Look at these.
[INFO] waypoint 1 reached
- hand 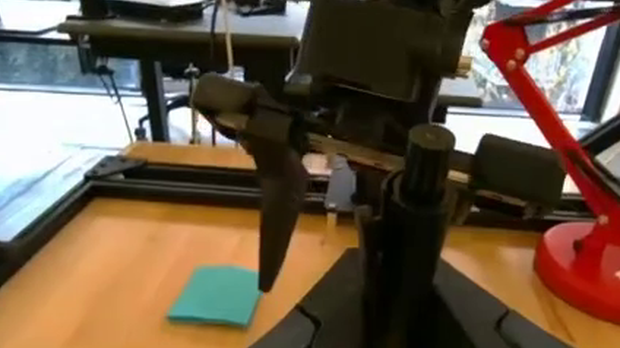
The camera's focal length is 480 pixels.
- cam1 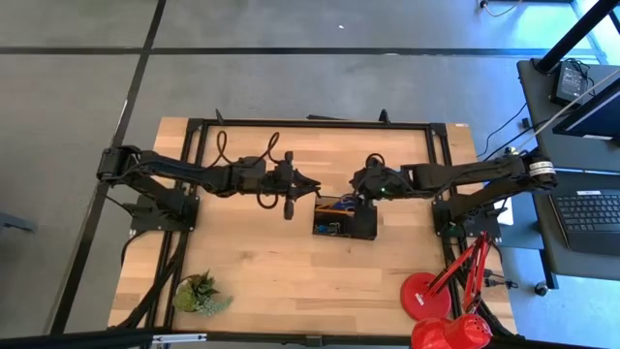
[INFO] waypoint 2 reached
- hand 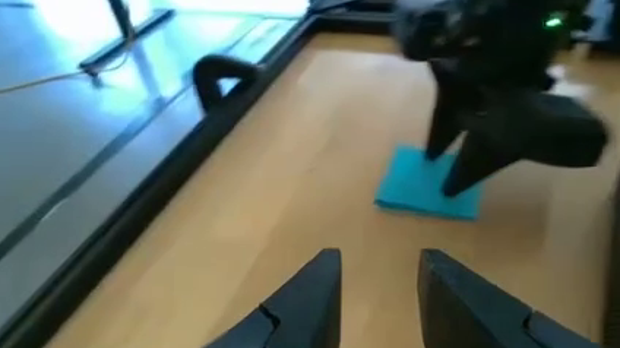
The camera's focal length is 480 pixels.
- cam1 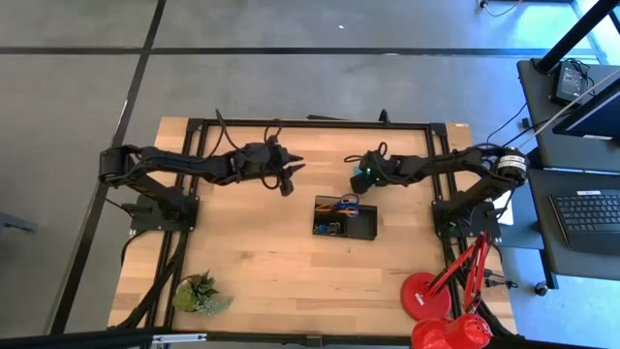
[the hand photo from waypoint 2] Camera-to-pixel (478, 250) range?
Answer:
317 mm
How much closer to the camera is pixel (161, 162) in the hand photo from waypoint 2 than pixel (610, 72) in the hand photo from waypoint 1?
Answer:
2603 mm
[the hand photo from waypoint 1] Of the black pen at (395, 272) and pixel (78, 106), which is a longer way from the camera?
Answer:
pixel (78, 106)
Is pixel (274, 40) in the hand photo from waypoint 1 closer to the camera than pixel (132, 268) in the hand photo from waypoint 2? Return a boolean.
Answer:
false
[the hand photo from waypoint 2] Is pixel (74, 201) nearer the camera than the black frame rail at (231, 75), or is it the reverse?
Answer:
the black frame rail at (231, 75)
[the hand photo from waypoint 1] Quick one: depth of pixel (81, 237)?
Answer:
547 mm
